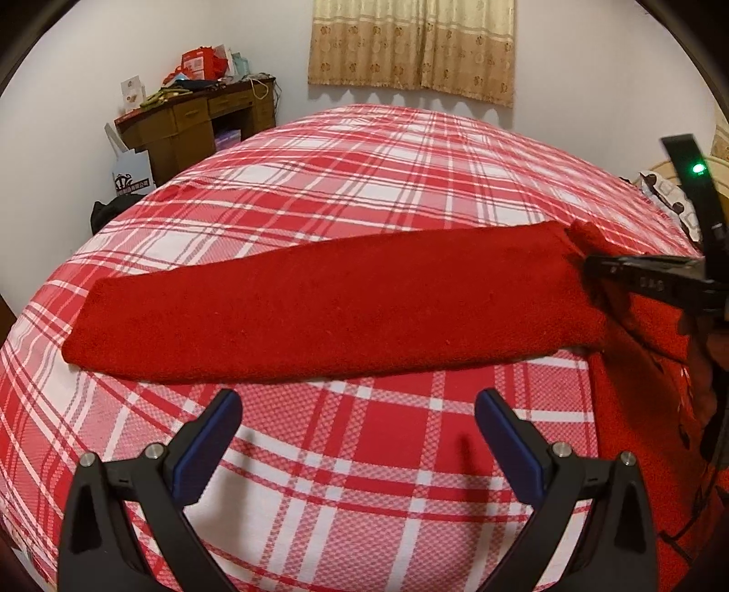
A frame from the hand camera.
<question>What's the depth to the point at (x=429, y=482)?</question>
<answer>4.1 inches.</answer>
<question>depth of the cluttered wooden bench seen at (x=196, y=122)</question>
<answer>I'd say 42.3 inches.</answer>
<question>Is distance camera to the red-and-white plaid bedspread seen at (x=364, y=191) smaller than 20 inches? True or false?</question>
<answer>True</answer>
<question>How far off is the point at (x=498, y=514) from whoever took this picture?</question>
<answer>It's 3.6 inches away.</answer>
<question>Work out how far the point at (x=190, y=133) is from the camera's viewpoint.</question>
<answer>42.3 inches from the camera.</answer>
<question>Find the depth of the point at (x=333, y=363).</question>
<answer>5.5 inches from the camera.</answer>
